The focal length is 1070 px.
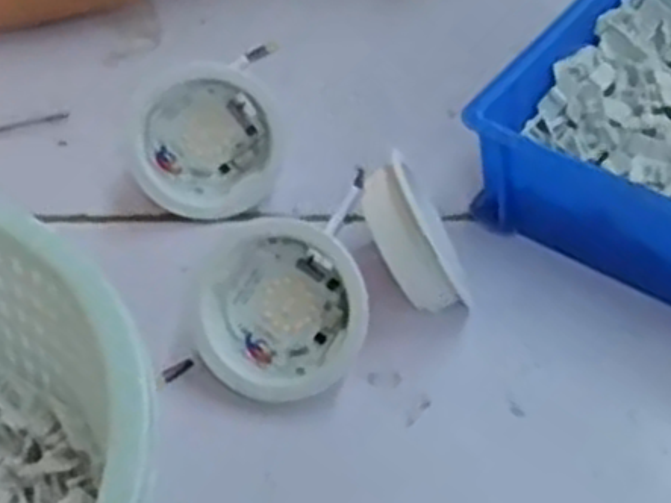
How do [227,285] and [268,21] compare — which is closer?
[227,285]

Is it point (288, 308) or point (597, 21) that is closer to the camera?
point (288, 308)

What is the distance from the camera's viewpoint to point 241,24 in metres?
0.623

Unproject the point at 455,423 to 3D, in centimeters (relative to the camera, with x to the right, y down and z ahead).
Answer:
(4.9, 7.0, 43.2)

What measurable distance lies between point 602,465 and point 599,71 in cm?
18.8

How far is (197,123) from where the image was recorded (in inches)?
20.49

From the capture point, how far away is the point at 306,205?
20.20 inches

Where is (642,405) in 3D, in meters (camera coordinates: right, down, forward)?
(0.125, 0.063, 0.425)

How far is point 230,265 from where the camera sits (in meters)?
0.447

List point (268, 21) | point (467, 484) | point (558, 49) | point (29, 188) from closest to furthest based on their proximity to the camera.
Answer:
point (467, 484) → point (558, 49) → point (29, 188) → point (268, 21)

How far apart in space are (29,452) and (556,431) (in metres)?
0.201

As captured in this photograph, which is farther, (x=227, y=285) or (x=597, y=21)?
(x=597, y=21)

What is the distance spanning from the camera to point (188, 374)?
462mm

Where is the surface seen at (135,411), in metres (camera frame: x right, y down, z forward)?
(-0.060, 0.048, 0.332)

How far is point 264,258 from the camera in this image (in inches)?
17.81

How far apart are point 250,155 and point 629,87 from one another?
0.184m

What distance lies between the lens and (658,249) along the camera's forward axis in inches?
17.08

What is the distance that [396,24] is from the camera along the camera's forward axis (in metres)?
0.608

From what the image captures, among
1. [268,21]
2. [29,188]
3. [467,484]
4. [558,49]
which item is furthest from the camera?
[268,21]

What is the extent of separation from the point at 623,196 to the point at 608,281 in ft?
0.177

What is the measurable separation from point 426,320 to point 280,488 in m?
0.095

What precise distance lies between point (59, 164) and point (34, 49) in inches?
3.92

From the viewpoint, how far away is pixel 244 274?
1.486ft
